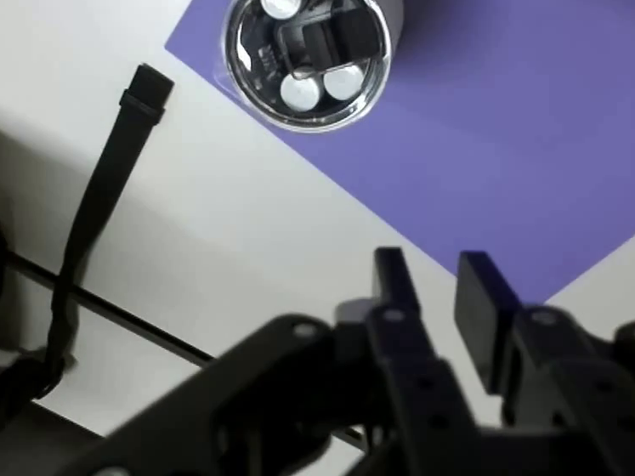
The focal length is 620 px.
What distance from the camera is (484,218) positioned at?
0.445 meters

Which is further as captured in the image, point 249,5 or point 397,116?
point 397,116

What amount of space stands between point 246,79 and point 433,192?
0.175 m

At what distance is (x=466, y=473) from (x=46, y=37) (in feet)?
1.476

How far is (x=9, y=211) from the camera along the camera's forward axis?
0.524 metres

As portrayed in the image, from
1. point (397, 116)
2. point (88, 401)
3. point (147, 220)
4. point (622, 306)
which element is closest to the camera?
point (397, 116)

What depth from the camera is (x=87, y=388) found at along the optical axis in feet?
2.025

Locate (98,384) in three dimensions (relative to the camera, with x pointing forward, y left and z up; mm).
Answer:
(611, 213, -142)

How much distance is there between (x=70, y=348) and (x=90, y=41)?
11.76 inches

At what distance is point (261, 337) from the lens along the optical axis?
4.68 inches

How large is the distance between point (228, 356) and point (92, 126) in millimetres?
400

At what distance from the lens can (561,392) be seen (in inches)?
3.88

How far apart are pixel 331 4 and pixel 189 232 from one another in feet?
0.834

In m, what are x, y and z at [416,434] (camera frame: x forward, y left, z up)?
(0.087, -0.014, -0.027)

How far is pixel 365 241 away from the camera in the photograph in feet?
1.556

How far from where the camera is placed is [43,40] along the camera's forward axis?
43.8 centimetres

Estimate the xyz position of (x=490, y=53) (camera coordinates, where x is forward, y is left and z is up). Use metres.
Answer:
(0.387, -0.108, 0.115)

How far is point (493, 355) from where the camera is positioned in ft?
0.462

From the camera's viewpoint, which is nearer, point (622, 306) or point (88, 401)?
point (622, 306)

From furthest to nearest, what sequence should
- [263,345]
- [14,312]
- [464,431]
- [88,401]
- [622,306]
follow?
[88,401] → [14,312] → [622,306] → [263,345] → [464,431]

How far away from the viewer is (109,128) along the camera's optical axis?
465 millimetres

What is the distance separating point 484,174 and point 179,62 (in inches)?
8.81

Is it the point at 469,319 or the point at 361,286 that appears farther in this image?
the point at 361,286
